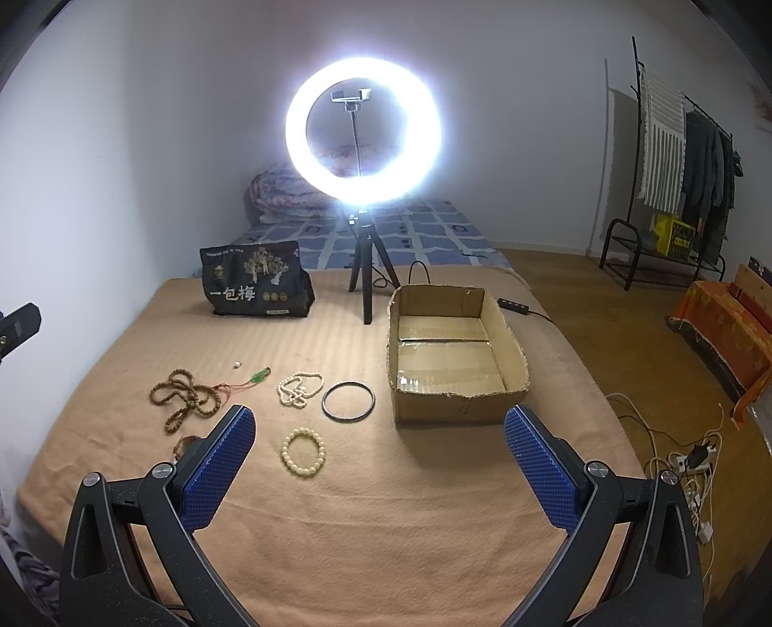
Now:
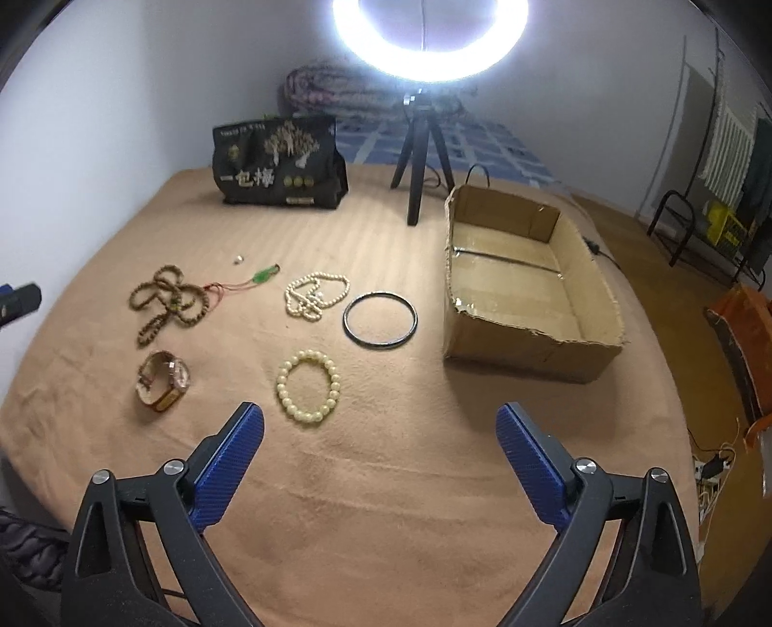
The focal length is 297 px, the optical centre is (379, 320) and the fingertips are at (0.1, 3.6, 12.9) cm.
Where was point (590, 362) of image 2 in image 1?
[499, 408]
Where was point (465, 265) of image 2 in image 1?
[408, 351]
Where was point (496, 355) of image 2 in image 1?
[429, 415]
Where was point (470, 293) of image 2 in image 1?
[412, 373]
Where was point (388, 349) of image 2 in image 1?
[355, 422]
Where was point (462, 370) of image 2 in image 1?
[409, 428]
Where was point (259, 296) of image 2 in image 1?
[258, 393]
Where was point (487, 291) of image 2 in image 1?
[426, 369]
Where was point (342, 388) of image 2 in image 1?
[327, 451]
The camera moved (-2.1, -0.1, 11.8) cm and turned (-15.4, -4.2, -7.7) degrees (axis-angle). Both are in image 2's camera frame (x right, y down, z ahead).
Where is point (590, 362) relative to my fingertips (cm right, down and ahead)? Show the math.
In image 1: (499, 408)
Lens distortion: too large to triangulate
Depth by eye ≈ 20.6 cm
Right of the camera ≈ 18.0 cm
Down from the camera ≈ 3.6 cm
Offset = (right, down, depth) - fingertips = (18.0, 3.6, 20.6) - (0.1, 3.6, 12.9) = (17.9, 0.0, 7.7) cm
Between the fingers? no
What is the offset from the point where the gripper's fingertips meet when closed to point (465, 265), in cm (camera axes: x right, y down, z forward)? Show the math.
In image 1: (408, 351)
Lens distortion: too large to triangulate
Depth by eye ≈ 34.0 cm
Right of the camera ≈ 10.3 cm
Down from the camera ≈ -6.7 cm
Offset = (right, down, depth) - fingertips = (10.3, -6.7, 34.0) - (0.1, 3.6, 12.9) = (10.2, -10.3, 21.1) cm
Between the fingers? no
